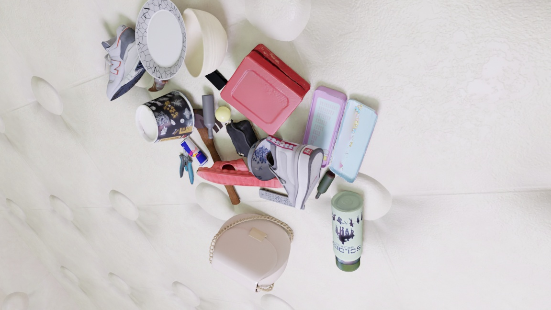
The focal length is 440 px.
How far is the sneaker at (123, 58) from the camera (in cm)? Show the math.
Edges: (119, 26), (125, 93)
Physical size across the line of sight ≈ 17.9 cm
Size in the image = √((125 - 119)² + (93 - 26)²) = 67 px
Distance from the camera = focal length · physical size / size in the image = 440 · 17.9 / 67 = 117.6 cm
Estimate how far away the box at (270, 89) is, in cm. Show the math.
Edges: (237, 66), (292, 112)
Physical size across the line of sight ≈ 15.7 cm
Size in the image = √((292 - 237)² + (112 - 66)²) = 72 px
Distance from the camera = focal length · physical size / size in the image = 440 · 15.7 / 72 = 95.9 cm
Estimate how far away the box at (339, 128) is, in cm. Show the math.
Edges: (357, 100), (331, 172)
Physical size across the line of sight ≈ 17.0 cm
Size in the image = √((357 - 331)² + (172 - 100)²) = 77 px
Distance from the camera = focal length · physical size / size in the image = 440 · 17.0 / 77 = 97.1 cm
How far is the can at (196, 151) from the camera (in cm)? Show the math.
Edges: (183, 139), (205, 164)
Physical size across the line of sight ≈ 9.6 cm
Size in the image = √((205 - 183)² + (164 - 139)²) = 33 px
Distance from the camera = focal length · physical size / size in the image = 440 · 9.6 / 33 = 128.0 cm
